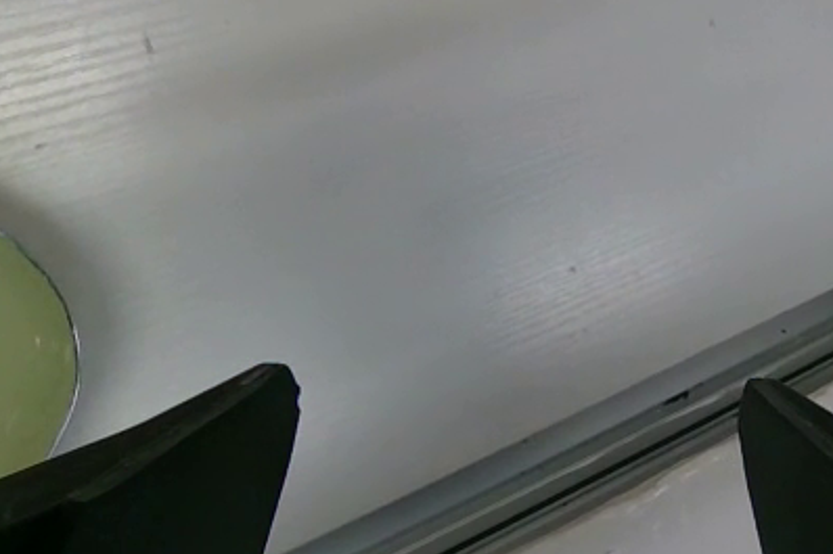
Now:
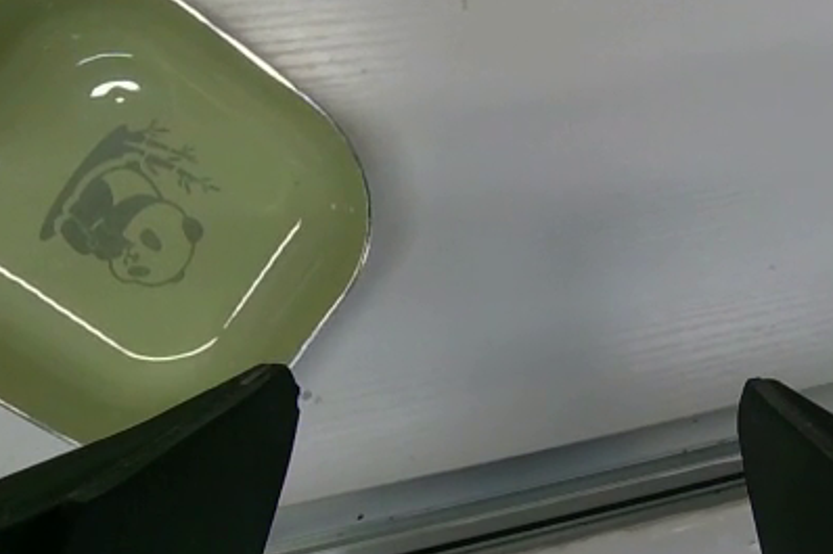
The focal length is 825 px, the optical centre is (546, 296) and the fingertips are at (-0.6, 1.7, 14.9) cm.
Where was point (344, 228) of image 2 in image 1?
[46, 368]
